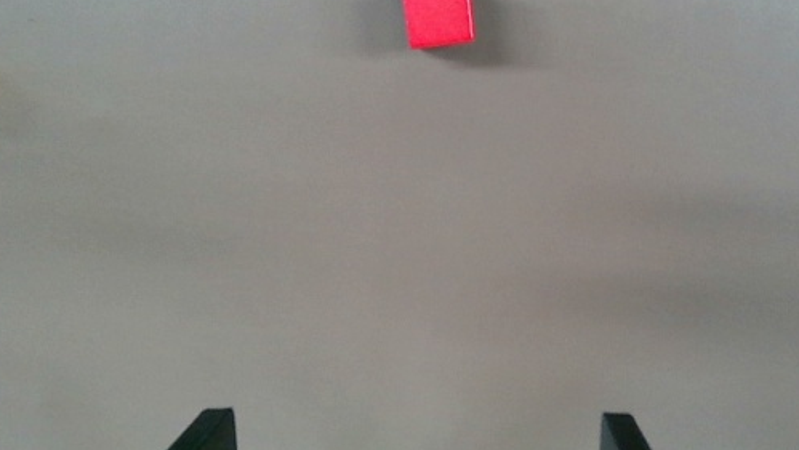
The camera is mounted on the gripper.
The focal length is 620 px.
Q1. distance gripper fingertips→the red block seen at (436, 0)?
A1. Roughly 35 centimeters

